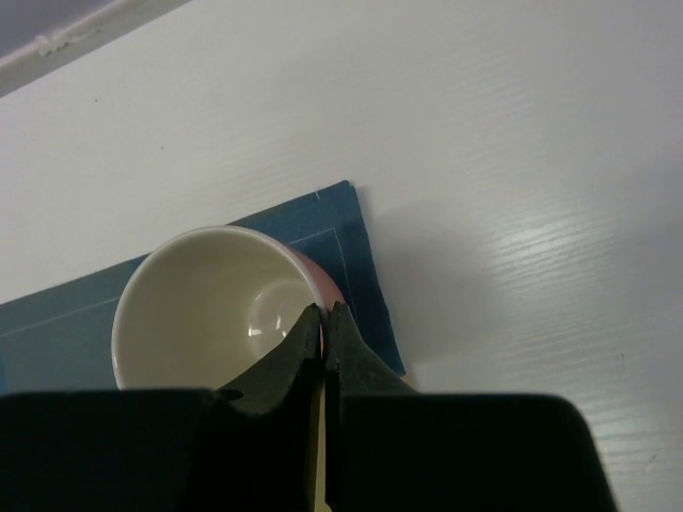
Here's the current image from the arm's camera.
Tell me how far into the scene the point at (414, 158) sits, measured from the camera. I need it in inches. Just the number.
9.5
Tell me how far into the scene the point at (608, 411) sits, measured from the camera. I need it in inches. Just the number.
8.1
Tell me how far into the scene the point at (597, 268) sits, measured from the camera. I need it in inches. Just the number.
8.3
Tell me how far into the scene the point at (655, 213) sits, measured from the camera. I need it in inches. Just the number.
8.0
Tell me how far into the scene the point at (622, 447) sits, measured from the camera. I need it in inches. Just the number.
8.0
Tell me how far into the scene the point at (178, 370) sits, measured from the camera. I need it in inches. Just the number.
7.0
